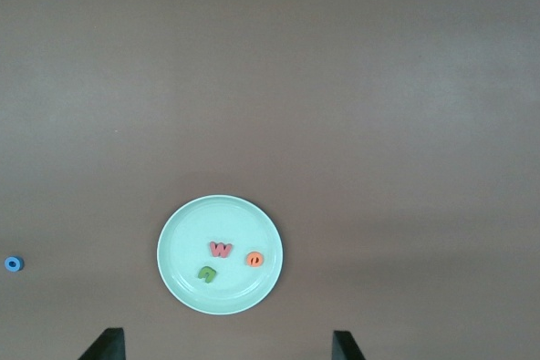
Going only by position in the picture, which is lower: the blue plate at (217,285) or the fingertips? the fingertips
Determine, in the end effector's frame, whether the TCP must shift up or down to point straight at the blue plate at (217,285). down
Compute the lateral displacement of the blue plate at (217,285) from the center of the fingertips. left 4.8cm
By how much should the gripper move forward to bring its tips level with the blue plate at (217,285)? 41.5cm
